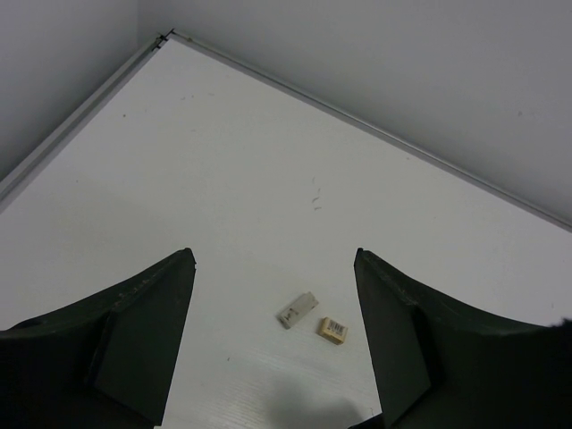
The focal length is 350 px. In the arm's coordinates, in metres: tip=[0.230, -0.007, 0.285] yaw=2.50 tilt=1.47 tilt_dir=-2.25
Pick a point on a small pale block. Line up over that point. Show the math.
Small pale block: pixel (300, 307)
Going straight down, the gripper lands at: (190, 374)
Gap right in the image ≈ 0.124 m
Gap up in the image ≈ 0.083 m
Image right, in the arm's axes = (cos(yaw), sin(yaw)) = (cos(2.50), sin(2.50)) = (-0.801, 0.598)
Image up, in the arm's axes = (-sin(yaw), cos(yaw)) = (-0.598, -0.801)
Move = gap right × image right + gap up × image up = 0.124 × (-0.801, 0.598) + 0.083 × (-0.598, -0.801) = (-0.149, 0.008) m
Target = tip + move = (0.230, -0.007) + (-0.149, 0.008) = (0.081, 0.001) m
Length of the move = √((-0.149)² + 0.008²) = 0.149 m
Lined up before moving (within 0.02 m)? 0.149 ≥ 0.02, so no
